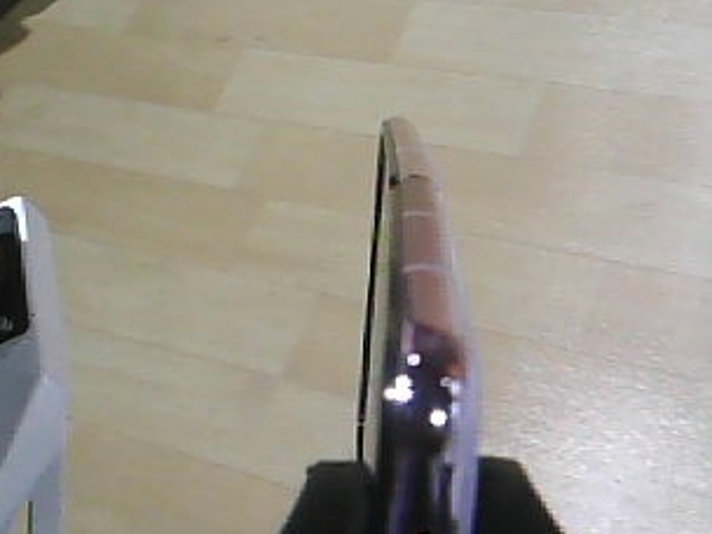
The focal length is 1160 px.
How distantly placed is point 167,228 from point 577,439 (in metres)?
0.689

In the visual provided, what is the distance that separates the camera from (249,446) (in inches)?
55.85

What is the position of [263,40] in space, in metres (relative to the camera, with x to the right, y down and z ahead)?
(-0.142, -0.349, 1.792)

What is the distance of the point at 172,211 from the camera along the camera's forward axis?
1.672 m

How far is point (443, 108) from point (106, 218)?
0.520m

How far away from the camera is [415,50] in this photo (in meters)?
1.667

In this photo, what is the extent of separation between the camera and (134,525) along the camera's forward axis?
1421 millimetres

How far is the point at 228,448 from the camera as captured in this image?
1.430 metres

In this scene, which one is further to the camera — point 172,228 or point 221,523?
point 172,228

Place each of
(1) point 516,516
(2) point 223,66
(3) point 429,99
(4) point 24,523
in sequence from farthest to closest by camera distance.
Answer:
1. (2) point 223,66
2. (3) point 429,99
3. (4) point 24,523
4. (1) point 516,516

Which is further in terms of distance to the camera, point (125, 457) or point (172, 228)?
point (172, 228)

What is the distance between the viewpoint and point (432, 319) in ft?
0.357

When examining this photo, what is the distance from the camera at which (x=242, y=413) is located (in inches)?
57.05

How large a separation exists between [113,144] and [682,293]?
0.909 meters

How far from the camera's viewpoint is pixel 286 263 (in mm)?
1546

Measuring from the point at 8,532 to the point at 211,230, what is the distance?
1071 mm

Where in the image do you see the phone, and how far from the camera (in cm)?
(422, 319), 10.9 cm

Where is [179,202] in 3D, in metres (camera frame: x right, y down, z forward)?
(-0.253, -0.092, 1.674)
